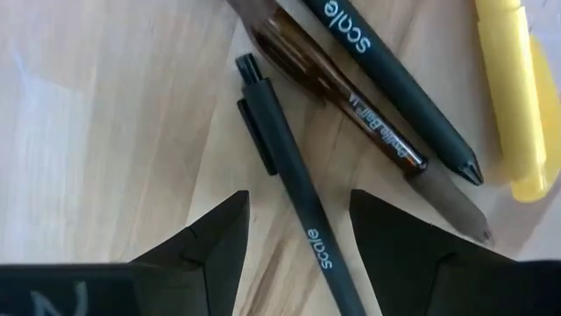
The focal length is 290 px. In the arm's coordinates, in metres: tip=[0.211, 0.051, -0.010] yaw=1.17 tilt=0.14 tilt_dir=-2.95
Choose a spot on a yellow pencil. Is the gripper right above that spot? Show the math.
Yellow pencil: pixel (513, 97)
Going straight down, the gripper lands at: (306, 205)
Offset right in the image ≈ 0.063 m
Offset up in the image ≈ 0.041 m
Image right, in the arm's axes = (cos(yaw), sin(yaw)) = (cos(1.17), sin(1.17)) = (0.390, 0.921)
Image up, in the arm's axes = (-sin(yaw), cos(yaw)) = (-0.921, 0.390)
Move = offset right × image right + offset up × image up = 0.063 × (0.390, 0.921) + 0.041 × (-0.921, 0.390) = (-0.013, 0.074) m
Goal = tip + move = (0.211, 0.051) + (-0.013, 0.074) = (0.198, 0.125) m
Length of the move = √((-0.013)² + 0.074²) = 0.075 m
Lined up (within 0.02 m)? 0.075 ≥ 0.02, so no
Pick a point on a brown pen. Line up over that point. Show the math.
Brown pen: pixel (346, 91)
Going straight down, the gripper lands at: (306, 205)
Offset right in the image ≈ 0.011 m
Offset up in the image ≈ 0.043 m
Image right, in the arm's axes = (cos(yaw), sin(yaw)) = (cos(1.17), sin(1.17)) = (0.390, 0.921)
Image up, in the arm's axes = (-sin(yaw), cos(yaw)) = (-0.921, 0.390)
Move = offset right × image right + offset up × image up = 0.011 × (0.390, 0.921) + 0.043 × (-0.921, 0.390) = (-0.035, 0.027) m
Goal = tip + move = (0.211, 0.051) + (-0.035, 0.027) = (0.176, 0.078) m
Length of the move = √((-0.035)² + 0.027²) = 0.044 m
Lined up before the move (within 0.02 m)? 0.044 ≥ 0.02, so no
